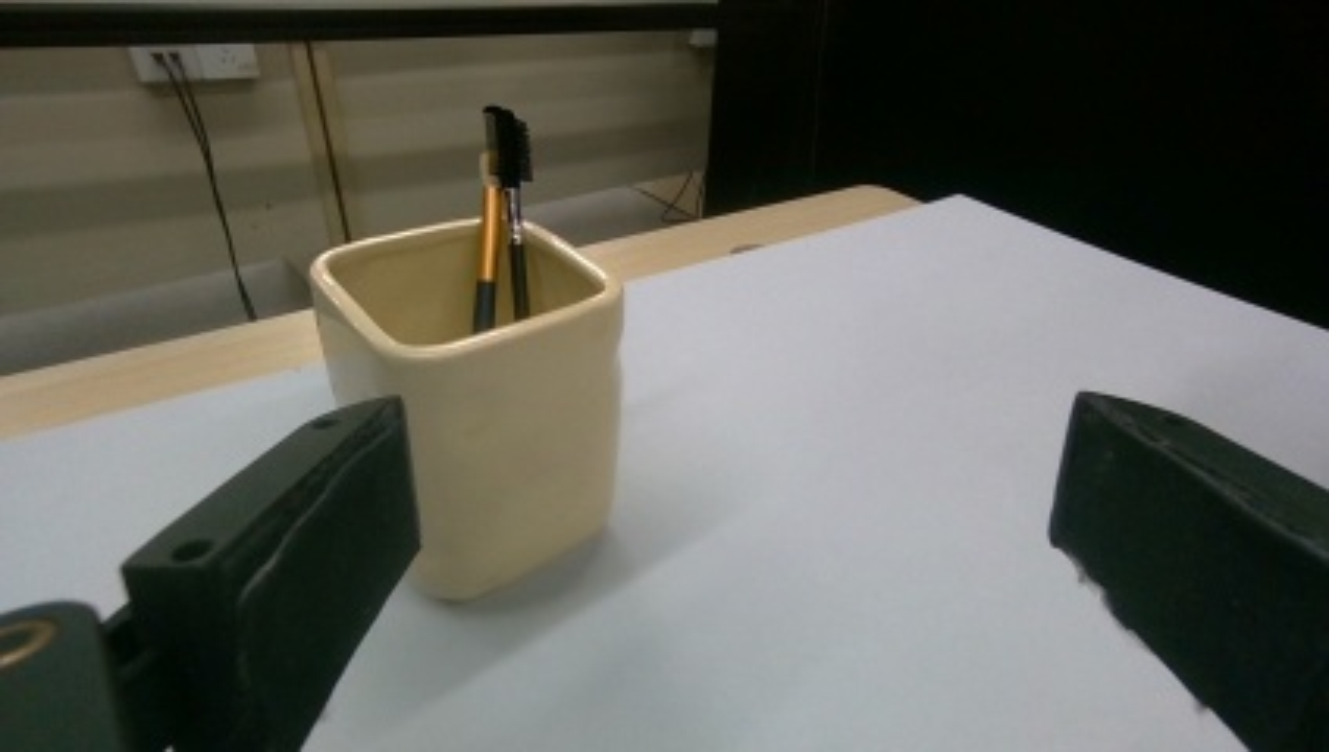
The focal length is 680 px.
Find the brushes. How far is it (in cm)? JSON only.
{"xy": [490, 233], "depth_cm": 25.2}
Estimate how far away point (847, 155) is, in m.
1.455
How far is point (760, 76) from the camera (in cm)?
139.4
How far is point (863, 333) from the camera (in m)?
0.428
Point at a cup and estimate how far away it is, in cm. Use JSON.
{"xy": [474, 412], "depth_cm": 19.6}
